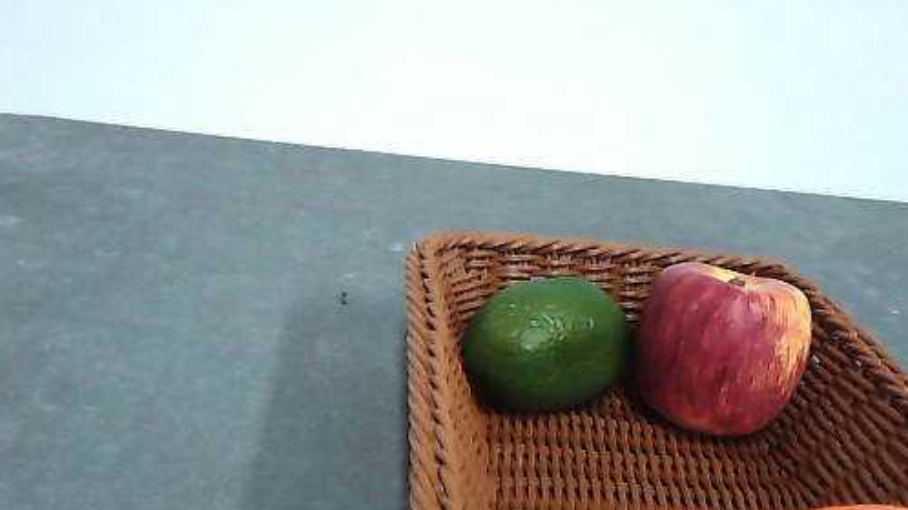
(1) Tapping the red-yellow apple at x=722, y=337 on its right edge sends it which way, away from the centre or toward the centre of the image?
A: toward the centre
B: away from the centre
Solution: A
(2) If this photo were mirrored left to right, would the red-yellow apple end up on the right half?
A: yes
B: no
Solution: B
